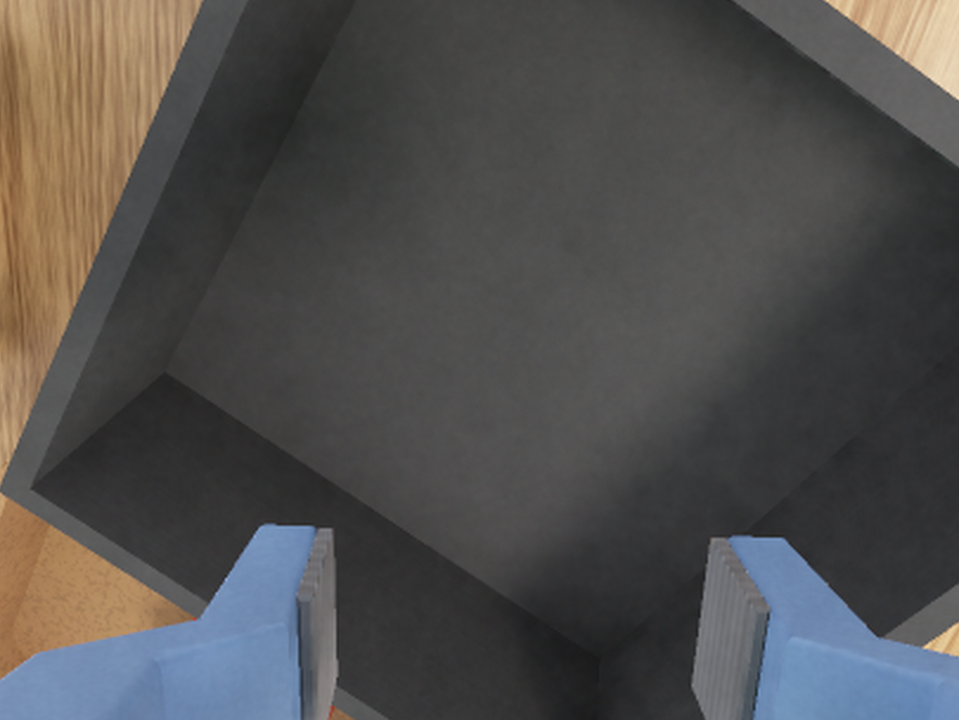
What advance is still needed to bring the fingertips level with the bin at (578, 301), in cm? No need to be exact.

The bin at (578, 301): 13 centimetres.

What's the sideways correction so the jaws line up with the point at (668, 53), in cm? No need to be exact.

It comes to 4 centimetres to the right.

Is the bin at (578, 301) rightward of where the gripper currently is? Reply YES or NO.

YES

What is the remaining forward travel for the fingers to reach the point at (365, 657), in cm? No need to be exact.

10 centimetres.

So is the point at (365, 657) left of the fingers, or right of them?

Left, judging by the image.

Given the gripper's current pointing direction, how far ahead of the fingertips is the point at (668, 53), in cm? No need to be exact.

12 centimetres along the approach axis.

